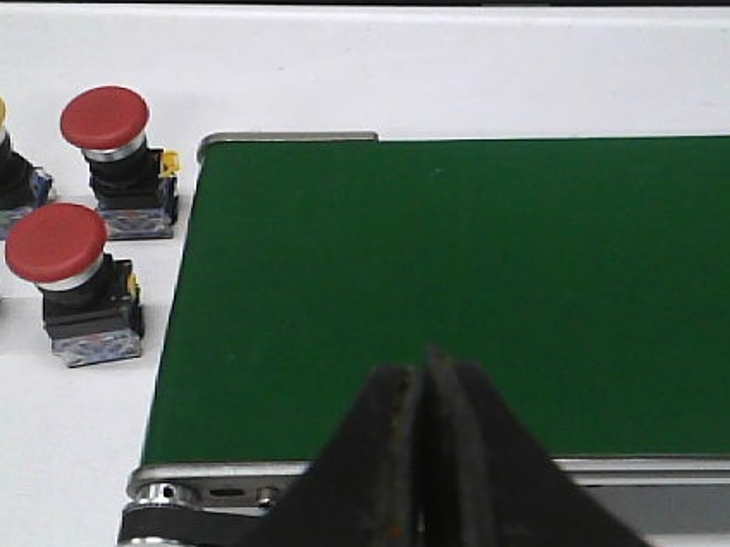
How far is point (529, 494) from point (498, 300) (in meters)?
0.247

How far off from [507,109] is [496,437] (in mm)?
408

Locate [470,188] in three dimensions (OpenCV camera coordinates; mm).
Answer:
(45, -36, 354)

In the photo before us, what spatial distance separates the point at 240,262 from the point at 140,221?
0.104 m

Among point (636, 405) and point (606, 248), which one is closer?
point (636, 405)

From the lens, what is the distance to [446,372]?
10.8 cm

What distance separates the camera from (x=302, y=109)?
0.482m

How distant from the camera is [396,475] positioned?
0.083 m

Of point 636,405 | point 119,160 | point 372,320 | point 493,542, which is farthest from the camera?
point 119,160

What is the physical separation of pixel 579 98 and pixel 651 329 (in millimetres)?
208

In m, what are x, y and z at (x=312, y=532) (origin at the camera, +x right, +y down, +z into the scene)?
(-0.004, 0.022, 0.073)

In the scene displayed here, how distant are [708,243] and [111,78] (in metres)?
0.349

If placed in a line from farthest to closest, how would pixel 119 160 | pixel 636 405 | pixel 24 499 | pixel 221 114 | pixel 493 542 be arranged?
pixel 221 114
pixel 119 160
pixel 24 499
pixel 636 405
pixel 493 542

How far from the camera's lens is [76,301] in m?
0.354

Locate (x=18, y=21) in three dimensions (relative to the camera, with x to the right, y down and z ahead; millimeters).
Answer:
(-216, -158, 538)

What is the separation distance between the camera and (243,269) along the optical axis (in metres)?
0.336

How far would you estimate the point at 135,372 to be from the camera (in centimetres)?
38.7

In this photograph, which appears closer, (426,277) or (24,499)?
(426,277)

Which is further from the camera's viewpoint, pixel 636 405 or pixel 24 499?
pixel 24 499

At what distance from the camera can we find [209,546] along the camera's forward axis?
0.280m

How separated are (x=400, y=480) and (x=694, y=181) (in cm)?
30.6

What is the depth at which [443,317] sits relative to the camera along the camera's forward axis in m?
0.318

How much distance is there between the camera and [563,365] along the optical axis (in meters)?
0.303
